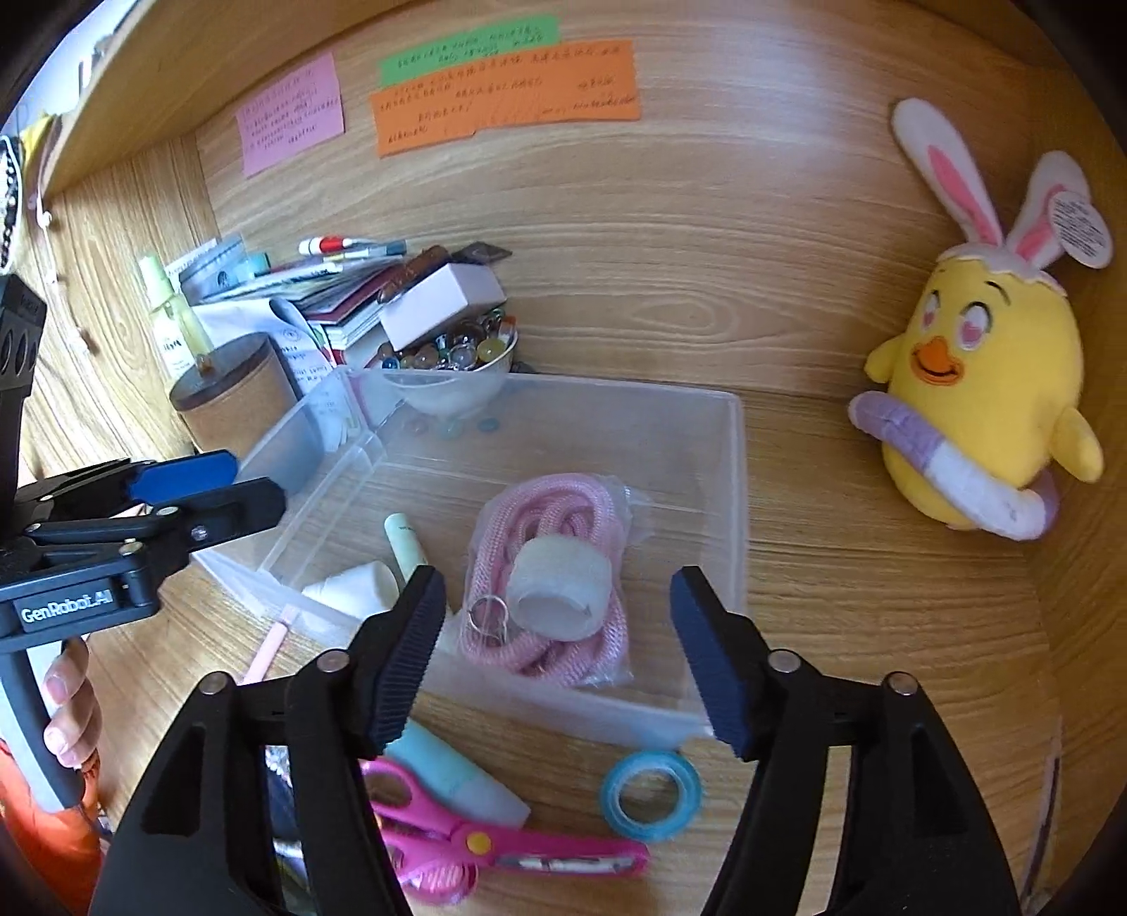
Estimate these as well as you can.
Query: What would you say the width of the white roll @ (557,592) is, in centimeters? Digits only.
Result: 3.9
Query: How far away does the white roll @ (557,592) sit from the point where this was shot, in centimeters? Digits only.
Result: 15.2
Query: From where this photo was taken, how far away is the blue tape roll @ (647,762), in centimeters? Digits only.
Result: 13.7
